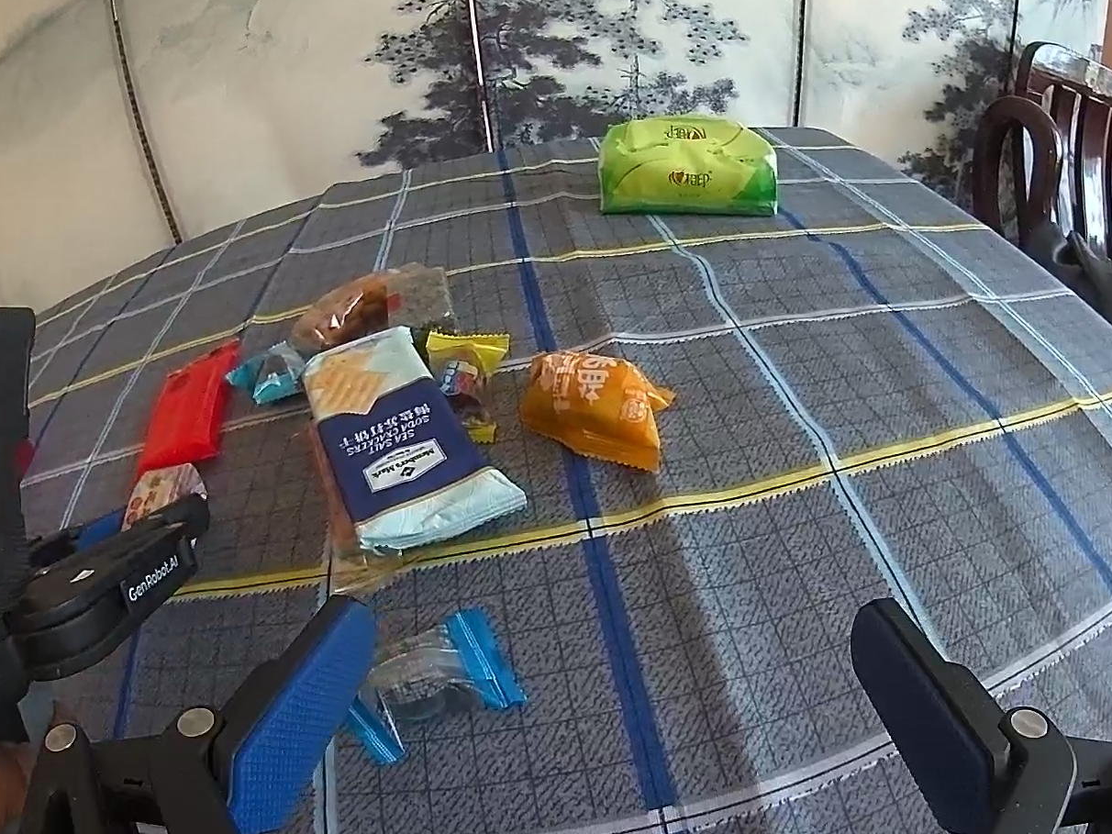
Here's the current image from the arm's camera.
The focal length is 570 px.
Question: At the same distance, could all of the green tissue pack at <661, 163> be captured in a frame sized to just contain the orange packet at <590, 404>?
a. no b. yes
Answer: a

Question: Viewed upside down, would the green tissue pack at <661, 163> look higher in the photo than the orange packet at <590, 404>?
a. yes b. no
Answer: b

Question: Which direction, right or left in the image, do you nudge the orange packet at <590, 404> to move it nearer the navy soda cracker pack at <412, 478>?
a. right b. left
Answer: b

Question: If you sort the orange packet at <590, 404> and the navy soda cracker pack at <412, 478> by negative x ascending, which is at index 0, the orange packet at <590, 404> or the navy soda cracker pack at <412, 478>?
a. the navy soda cracker pack b. the orange packet
Answer: b

Question: Suppose we store range-from-camera for the green tissue pack at <661, 163> and the orange packet at <590, 404>. Which gets the minimum of the two ranges, the green tissue pack at <661, 163> or the orange packet at <590, 404>?
a. the orange packet b. the green tissue pack
Answer: a

Question: Held at the same distance in front of a wrist camera, which would block more of the view, the green tissue pack at <661, 163> or the orange packet at <590, 404>?
a. the green tissue pack b. the orange packet
Answer: a

